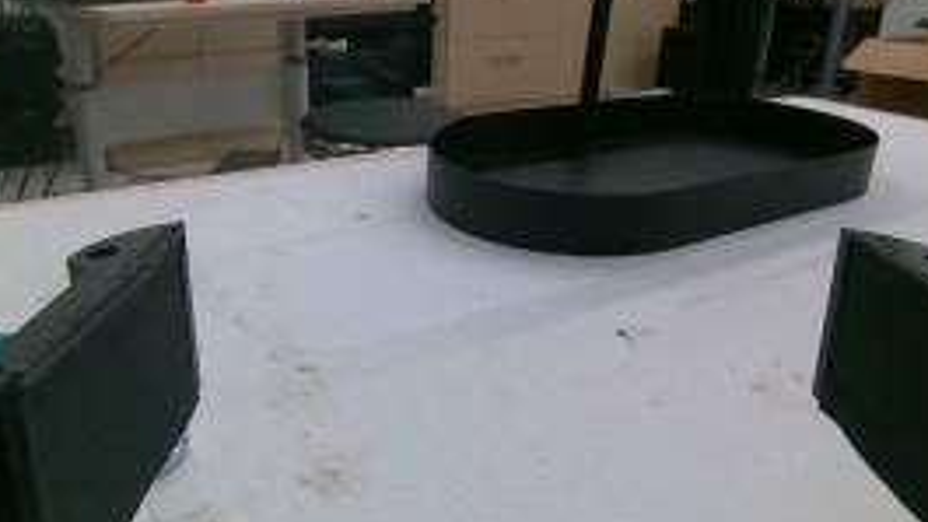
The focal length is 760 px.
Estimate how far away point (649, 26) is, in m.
3.41
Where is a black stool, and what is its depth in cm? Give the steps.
Position in the image: (355, 127)
Edge pixels: (302, 133), (451, 112)
Span in pixels = sqrt((451 - 302)^2 + (133 - 112)^2) = 150 px
Physical span: about 28.5 cm
Depth = focal length * physical span / span in pixels = 760 * 28.5 / 150 = 144.4 cm
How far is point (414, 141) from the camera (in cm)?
126.2
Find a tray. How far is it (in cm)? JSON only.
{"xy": [607, 173], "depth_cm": 46.3}
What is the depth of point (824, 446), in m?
0.22
